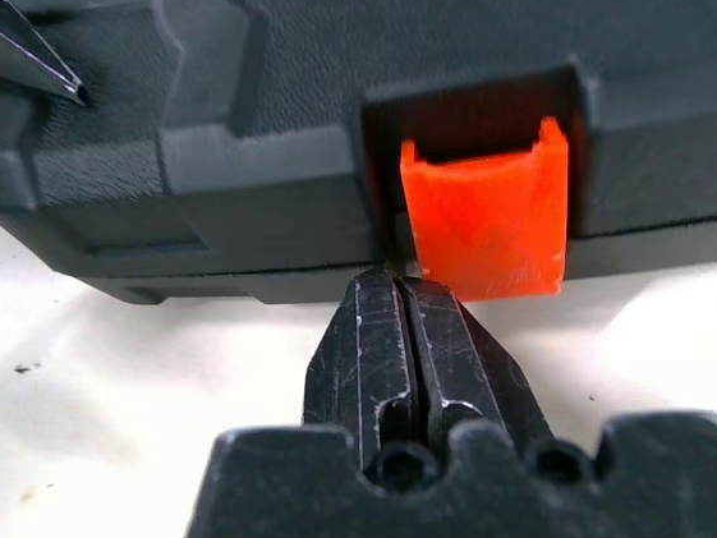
Q: How far is the spot at pixel (396,404) from where the picture was taken?
Options: 17 centimeters | 10 centimeters | 4 centimeters | 6 centimeters
A: 6 centimeters
Q: What distance is the spot at pixel (607,157) from the camera at?
Options: 15 centimeters | 2 centimeters | 8 centimeters | 4 centimeters
A: 8 centimeters
Q: Is the spot at pixel (482,196) less than 10 centimeters away from where the picture was taken?
Options: No | Yes
A: Yes
Q: What's the depth to the spot at pixel (262,348)?
Options: 20 centimeters | 14 centimeters
A: 14 centimeters
Q: How far is the spot at pixel (568,45) from me, looking through this camera?
Options: 13 centimeters | 8 centimeters
A: 8 centimeters
